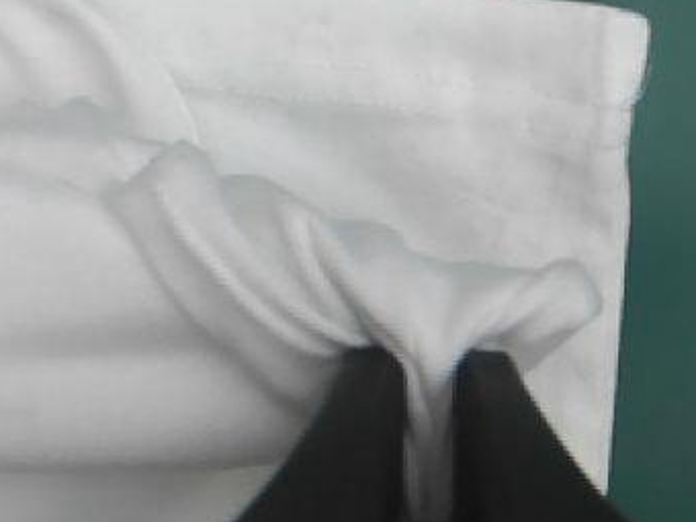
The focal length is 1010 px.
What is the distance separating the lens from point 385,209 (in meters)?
0.173

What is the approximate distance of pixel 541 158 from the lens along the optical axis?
0.572 feet

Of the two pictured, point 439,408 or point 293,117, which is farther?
point 293,117

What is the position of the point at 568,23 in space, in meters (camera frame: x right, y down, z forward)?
(0.038, -0.041, 0.169)

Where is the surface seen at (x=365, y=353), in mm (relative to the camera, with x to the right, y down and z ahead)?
(2, 11, 119)

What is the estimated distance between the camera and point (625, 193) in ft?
0.578

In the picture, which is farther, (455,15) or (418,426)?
(455,15)

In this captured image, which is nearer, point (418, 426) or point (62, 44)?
point (418, 426)

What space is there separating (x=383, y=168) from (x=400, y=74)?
0.016 meters

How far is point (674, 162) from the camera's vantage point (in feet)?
0.594

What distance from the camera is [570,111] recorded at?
0.567ft

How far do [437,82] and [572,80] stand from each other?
0.024m

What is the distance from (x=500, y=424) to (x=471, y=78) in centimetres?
8.7

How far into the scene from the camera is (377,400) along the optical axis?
105mm

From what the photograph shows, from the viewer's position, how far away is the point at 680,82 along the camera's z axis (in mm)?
179

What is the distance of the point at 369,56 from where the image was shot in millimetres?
171

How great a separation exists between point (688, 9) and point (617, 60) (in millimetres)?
21

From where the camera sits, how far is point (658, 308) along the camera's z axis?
0.186 m

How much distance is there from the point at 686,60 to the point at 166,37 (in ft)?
0.304

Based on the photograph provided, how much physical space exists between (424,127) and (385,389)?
0.075 metres

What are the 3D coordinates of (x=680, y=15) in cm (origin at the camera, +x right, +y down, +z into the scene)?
(6.0, -4.4, 17.7)
